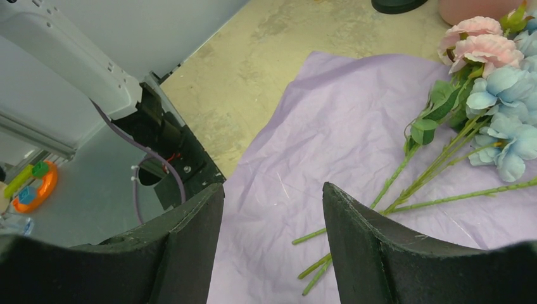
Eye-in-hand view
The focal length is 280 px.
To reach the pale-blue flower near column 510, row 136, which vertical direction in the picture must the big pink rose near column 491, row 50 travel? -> down
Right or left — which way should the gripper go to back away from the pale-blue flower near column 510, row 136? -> left
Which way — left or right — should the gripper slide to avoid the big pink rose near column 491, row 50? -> left
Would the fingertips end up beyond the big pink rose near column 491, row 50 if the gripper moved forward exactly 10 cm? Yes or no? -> no
